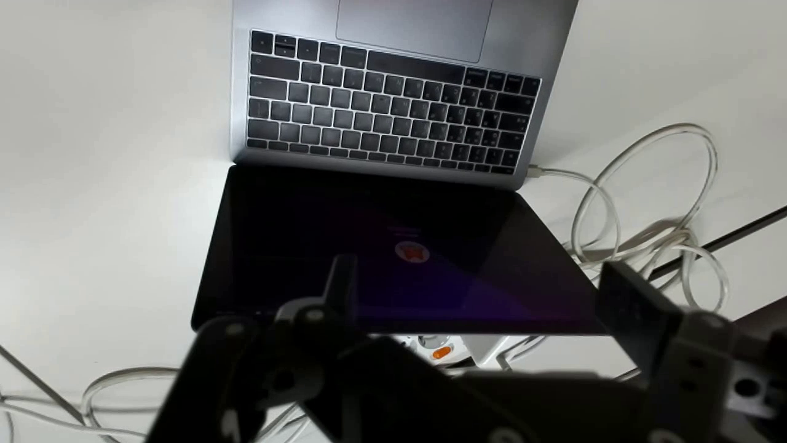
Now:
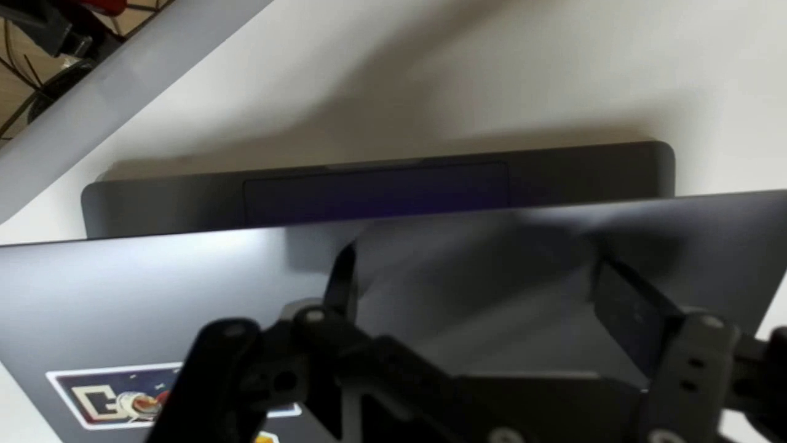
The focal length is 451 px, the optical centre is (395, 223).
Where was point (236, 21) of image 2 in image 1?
out of view
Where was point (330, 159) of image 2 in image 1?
out of view
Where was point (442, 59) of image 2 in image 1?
out of view
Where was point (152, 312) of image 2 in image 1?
out of view
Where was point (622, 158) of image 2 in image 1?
out of view
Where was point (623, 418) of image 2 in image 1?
on the gripper
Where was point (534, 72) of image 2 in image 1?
out of view
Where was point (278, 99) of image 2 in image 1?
out of view
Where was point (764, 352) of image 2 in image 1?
on the gripper
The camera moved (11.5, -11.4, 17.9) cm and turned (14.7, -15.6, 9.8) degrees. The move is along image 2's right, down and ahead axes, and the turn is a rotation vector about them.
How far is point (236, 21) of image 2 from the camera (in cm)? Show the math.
In image 1: out of view, so can't triangulate
Depth by eye: about 22.1 cm
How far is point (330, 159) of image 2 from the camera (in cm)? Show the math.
In image 1: out of view, so can't triangulate
Depth by eye: about 23.3 cm
